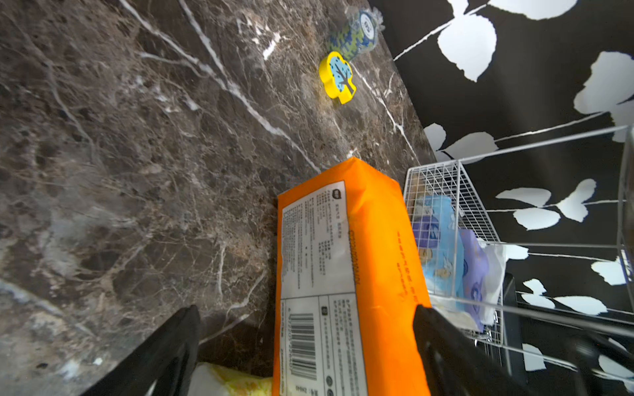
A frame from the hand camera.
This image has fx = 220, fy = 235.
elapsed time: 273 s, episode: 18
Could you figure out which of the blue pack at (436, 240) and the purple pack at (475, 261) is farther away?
purple pack

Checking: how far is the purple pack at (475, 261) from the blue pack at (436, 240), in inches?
4.6

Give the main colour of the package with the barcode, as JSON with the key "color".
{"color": "orange"}

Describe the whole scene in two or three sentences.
A dark brown marbled surface with pale veins holds a packaged item with a printed label and barcode, along with a few smaller objects. To the right, a white wire basket holds several soft packs. Behind it is a black backdrop patterned with white leaves, and dark gripper fingers show at the bottom edge.

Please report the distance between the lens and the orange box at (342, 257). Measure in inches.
5.7

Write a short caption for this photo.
Gripper view of items on a marbled surface

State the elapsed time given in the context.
273 s

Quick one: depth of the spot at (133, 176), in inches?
5.6

